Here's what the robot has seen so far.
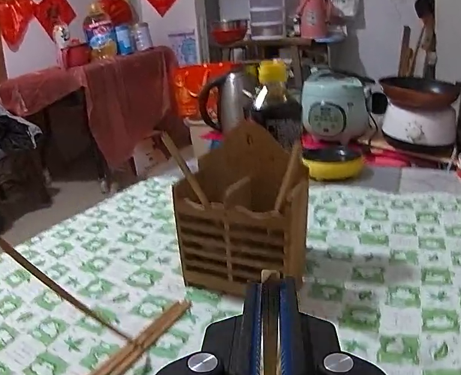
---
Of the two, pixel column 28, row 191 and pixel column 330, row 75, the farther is pixel column 28, row 191.
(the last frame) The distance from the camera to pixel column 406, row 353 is 12 inches.
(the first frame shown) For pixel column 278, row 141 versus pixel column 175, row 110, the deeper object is pixel column 175, row 110.
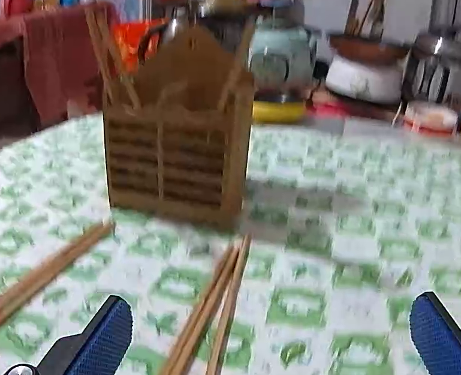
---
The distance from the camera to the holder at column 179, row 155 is 14 inches.
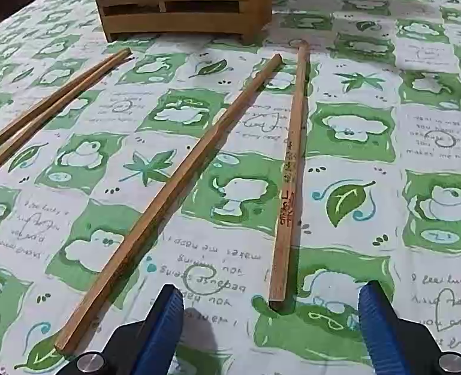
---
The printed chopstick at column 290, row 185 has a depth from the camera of 6 inches.
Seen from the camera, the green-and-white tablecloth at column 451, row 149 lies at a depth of 6 inches.
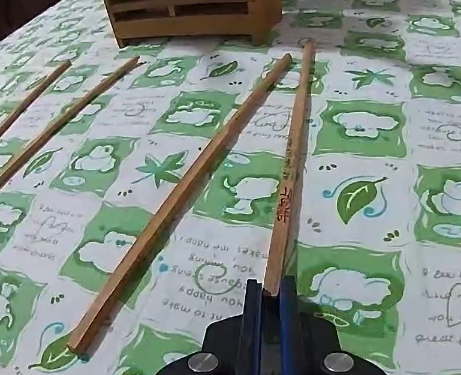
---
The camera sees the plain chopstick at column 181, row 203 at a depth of 6 inches.
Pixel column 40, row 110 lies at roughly 10 inches from the camera.
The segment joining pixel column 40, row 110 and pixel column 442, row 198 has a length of 11 inches.
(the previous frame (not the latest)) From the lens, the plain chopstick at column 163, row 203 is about 6 inches away.
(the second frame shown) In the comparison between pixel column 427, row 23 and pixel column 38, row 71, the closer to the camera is pixel column 38, row 71.
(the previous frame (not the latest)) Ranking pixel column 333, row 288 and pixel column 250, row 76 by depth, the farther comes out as pixel column 250, row 76.
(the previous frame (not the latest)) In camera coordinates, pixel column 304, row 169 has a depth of 7 inches.
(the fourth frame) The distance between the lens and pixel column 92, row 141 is 8 inches.
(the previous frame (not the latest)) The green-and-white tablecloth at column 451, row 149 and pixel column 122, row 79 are 9 inches apart.
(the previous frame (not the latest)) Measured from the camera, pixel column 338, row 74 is 9 inches away.
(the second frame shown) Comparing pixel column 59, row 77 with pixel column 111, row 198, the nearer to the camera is pixel column 111, row 198.
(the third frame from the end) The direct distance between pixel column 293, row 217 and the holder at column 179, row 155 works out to 6 inches.
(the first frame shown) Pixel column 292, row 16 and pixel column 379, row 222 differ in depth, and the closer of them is pixel column 379, row 222.
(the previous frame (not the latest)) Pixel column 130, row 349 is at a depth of 3 inches.
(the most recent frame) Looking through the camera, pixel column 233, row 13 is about 10 inches away.
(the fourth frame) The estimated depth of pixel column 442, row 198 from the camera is 5 inches.
